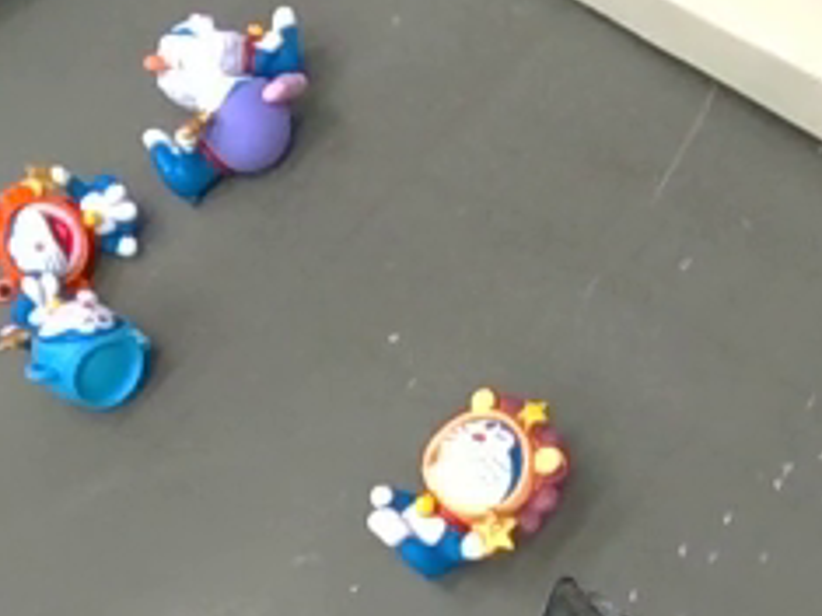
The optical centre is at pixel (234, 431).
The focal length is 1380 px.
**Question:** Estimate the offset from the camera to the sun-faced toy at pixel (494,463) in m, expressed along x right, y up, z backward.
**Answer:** (0.061, -0.007, -0.320)

